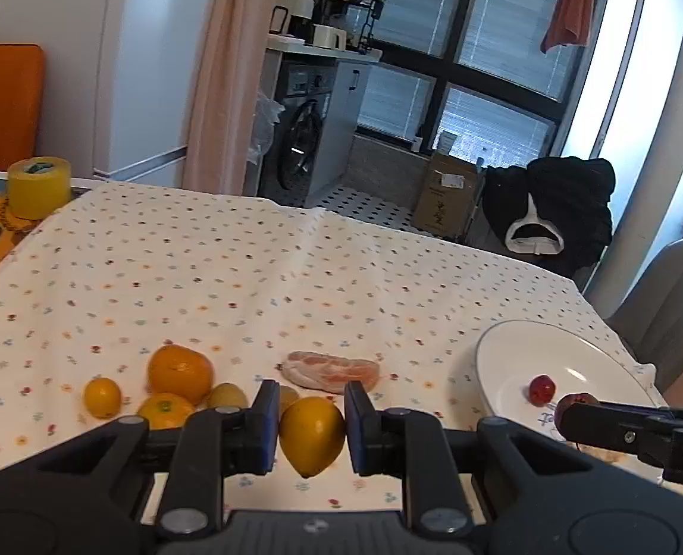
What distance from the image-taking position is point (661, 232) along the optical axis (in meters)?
1.118

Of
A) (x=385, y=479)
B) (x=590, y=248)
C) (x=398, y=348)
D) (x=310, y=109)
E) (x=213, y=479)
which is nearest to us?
(x=213, y=479)

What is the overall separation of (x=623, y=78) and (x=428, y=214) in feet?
4.573

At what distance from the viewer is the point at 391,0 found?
2.500 meters

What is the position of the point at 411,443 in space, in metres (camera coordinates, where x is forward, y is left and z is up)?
(0.088, -0.015, -0.035)

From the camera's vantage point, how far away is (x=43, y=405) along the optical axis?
223 millimetres

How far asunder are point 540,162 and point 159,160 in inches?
44.33

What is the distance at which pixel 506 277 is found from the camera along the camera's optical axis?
1.889 ft

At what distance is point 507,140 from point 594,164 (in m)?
1.539

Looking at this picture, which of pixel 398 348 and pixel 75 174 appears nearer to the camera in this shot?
pixel 398 348

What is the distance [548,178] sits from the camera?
3.997 feet

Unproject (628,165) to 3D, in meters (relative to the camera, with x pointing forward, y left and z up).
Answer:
(1.312, -1.036, 0.403)

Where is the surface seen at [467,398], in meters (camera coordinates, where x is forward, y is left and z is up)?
(0.345, -0.105, -0.099)

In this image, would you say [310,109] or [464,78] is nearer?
[310,109]

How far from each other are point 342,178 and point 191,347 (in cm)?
273.4

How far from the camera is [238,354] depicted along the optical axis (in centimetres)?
31.8

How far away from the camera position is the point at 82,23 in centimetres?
74.2

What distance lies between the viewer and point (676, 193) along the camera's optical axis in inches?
41.43

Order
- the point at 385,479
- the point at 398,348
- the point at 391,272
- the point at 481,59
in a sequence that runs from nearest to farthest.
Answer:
the point at 385,479 < the point at 398,348 < the point at 391,272 < the point at 481,59

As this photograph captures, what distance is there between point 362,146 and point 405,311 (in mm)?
2554

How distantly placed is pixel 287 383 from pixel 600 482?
26.8 cm

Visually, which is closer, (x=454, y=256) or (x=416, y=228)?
(x=454, y=256)

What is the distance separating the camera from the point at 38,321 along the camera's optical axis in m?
0.276
